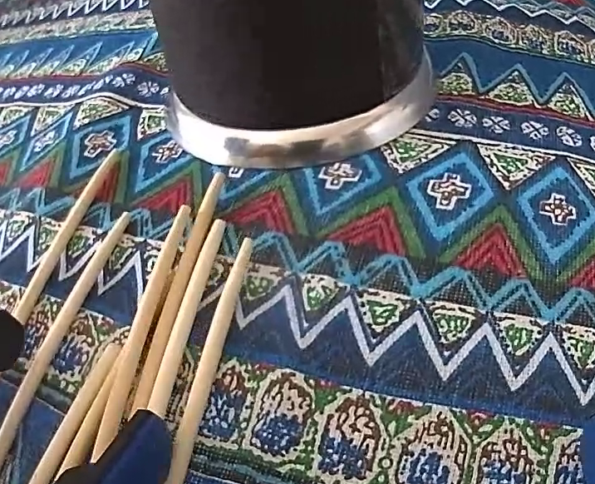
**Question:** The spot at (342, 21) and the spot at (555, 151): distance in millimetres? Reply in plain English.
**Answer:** My estimate is 91 mm.

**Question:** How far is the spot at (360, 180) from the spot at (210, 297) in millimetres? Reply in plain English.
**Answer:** Straight line: 65 mm.

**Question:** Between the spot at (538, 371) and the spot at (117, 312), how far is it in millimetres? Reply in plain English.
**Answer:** It's about 123 mm.

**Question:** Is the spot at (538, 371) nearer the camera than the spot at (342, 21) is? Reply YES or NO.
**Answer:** YES

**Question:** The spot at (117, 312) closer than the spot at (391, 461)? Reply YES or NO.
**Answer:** NO

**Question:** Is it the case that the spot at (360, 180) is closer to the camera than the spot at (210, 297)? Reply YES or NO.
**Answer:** NO

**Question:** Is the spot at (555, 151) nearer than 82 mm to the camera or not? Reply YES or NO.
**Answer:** NO

